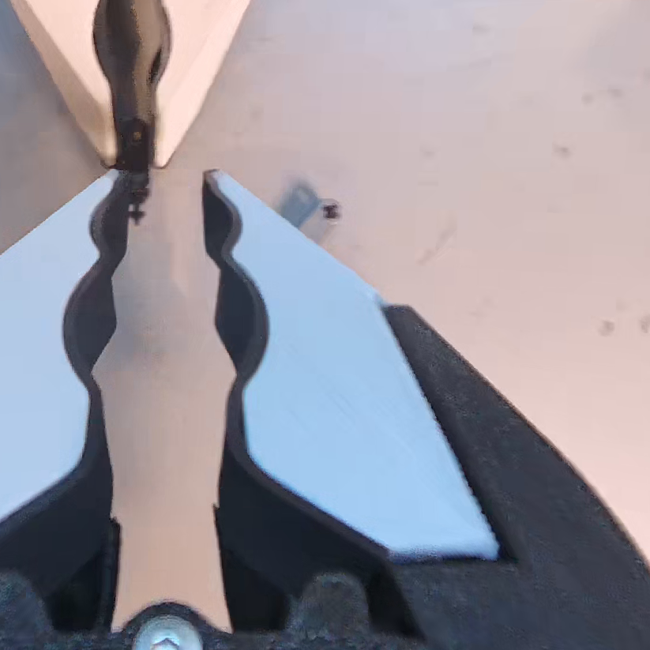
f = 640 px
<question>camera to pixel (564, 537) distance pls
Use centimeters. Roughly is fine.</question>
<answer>About 8 cm.</answer>
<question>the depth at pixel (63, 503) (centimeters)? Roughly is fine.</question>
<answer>About 7 cm.</answer>
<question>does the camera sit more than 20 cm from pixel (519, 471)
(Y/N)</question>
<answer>N.</answer>
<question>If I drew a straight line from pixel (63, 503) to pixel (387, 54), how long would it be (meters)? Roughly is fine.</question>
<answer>About 0.17 m.</answer>
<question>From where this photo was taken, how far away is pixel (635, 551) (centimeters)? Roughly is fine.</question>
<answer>About 8 cm.</answer>
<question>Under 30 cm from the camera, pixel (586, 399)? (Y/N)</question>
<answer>Y.</answer>
